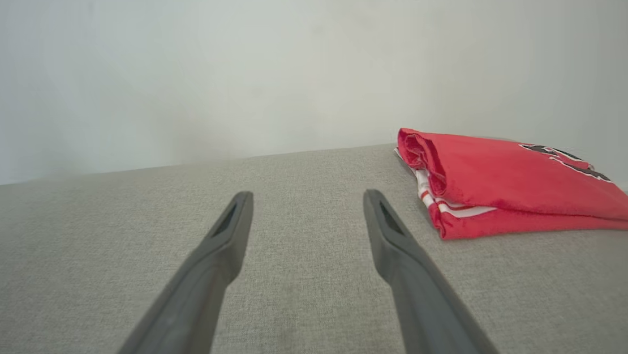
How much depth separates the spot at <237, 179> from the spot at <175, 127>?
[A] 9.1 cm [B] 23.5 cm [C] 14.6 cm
B
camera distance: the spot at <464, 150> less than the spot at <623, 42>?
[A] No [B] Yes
B
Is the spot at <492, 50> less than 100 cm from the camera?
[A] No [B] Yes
B
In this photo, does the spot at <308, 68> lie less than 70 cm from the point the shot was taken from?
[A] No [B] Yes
B
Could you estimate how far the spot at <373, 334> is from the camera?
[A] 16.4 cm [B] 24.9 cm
A
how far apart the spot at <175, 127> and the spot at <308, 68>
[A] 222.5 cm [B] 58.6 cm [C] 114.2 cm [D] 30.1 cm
D
